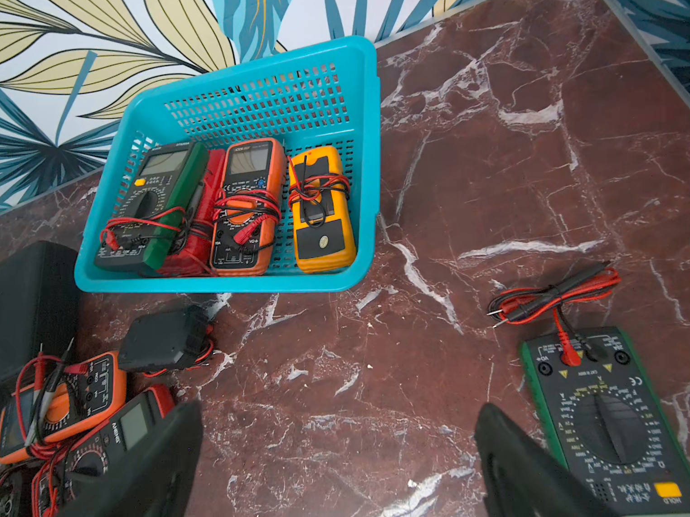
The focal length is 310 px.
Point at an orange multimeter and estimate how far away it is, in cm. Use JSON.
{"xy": [254, 167], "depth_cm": 40.0}
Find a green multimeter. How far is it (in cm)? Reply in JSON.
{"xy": [169, 175], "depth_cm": 37.6}
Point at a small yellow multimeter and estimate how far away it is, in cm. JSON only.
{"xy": [318, 181], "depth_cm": 36.5}
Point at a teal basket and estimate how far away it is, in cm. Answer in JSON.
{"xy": [302, 96], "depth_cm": 39.2}
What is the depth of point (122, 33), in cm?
42.0
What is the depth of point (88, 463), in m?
0.352
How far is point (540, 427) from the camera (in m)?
0.267
